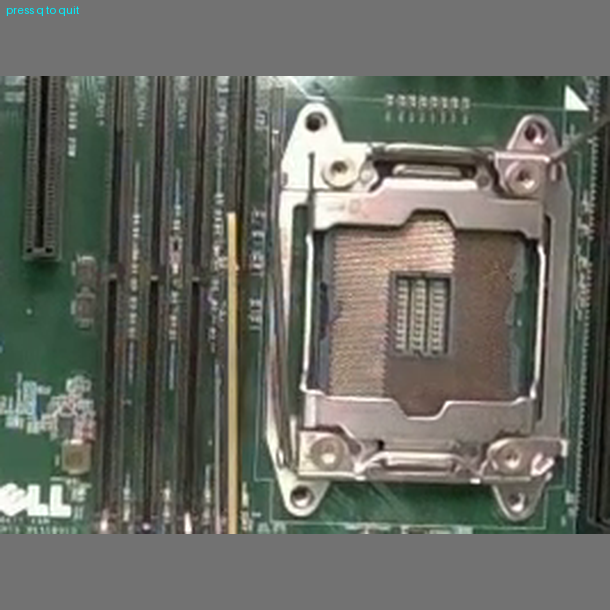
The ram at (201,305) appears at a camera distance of 22.3 cm.
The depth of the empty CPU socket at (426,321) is 23.4 cm.
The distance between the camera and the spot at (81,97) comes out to 22.1 cm.
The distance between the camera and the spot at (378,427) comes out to 22.8 cm.
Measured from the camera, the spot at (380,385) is 23.0 cm away.
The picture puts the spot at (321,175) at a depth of 22.6 cm.
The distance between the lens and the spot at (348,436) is 22.8 cm.
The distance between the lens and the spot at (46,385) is 22.0 cm.
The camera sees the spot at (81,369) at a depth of 22.1 cm.
